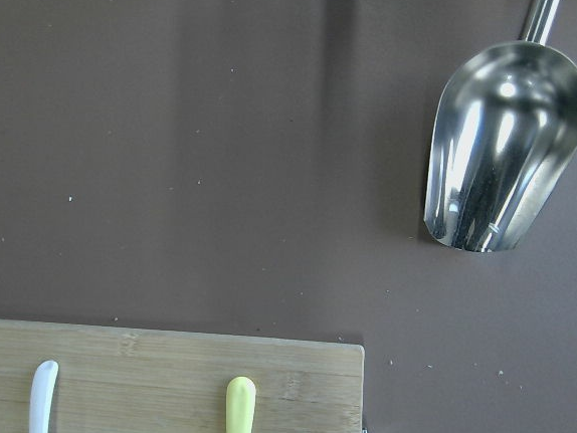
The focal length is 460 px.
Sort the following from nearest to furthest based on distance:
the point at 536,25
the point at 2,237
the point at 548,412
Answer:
the point at 536,25, the point at 548,412, the point at 2,237

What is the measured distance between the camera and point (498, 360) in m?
0.349

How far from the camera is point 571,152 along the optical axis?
1.039ft

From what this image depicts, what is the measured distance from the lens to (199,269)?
37.8 centimetres

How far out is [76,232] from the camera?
0.391 m

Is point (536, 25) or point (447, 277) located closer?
point (536, 25)

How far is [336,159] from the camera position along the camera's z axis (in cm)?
36.9

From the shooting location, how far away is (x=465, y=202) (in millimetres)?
339

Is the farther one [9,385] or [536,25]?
[9,385]

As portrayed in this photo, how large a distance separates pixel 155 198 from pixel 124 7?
165 mm

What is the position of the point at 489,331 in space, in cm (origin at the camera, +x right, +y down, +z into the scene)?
(15.1, 8.6, 35.1)

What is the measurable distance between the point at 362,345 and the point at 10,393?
0.289 meters

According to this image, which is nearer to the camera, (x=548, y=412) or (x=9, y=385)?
(x=548, y=412)

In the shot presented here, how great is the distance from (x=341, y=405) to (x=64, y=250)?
26.0 cm

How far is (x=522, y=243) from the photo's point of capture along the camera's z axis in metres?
0.351

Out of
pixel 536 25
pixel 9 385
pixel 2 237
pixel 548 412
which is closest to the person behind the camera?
pixel 536 25

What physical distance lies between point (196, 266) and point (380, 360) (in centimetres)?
16.3

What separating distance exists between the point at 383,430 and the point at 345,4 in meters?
0.335

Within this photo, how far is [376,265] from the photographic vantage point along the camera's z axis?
1.188ft

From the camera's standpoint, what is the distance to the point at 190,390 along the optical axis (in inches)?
14.11

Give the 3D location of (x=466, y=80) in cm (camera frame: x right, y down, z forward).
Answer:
(12.2, -9.3, 32.3)

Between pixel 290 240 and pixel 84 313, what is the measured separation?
18.4cm

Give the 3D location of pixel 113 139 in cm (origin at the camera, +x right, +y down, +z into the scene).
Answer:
(-14.8, -6.5, 39.0)
